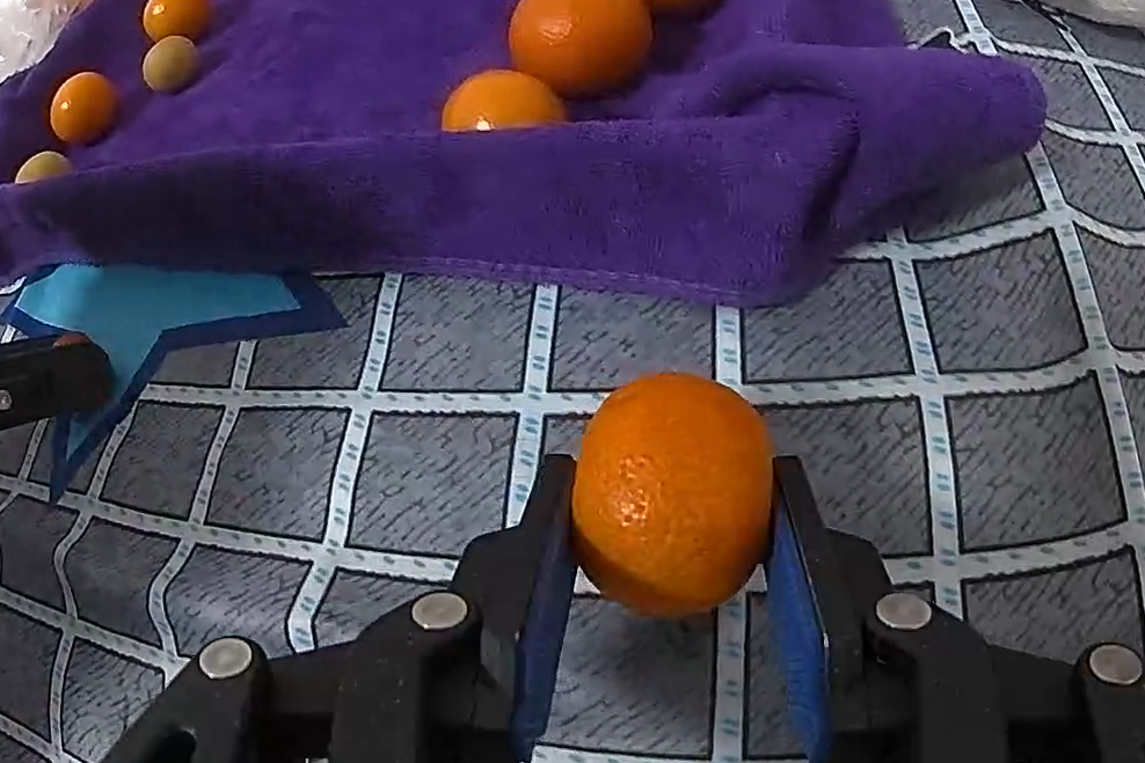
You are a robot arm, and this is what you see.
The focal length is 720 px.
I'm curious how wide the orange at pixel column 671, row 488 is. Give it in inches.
Close to 1.1 inches.
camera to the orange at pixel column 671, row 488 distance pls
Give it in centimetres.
The camera is 9.6 centimetres from the orange at pixel column 671, row 488.
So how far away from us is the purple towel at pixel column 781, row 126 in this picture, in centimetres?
The purple towel at pixel column 781, row 126 sits about 14.1 centimetres away.
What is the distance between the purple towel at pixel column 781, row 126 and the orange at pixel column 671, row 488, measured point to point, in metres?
Close to 0.079 metres.
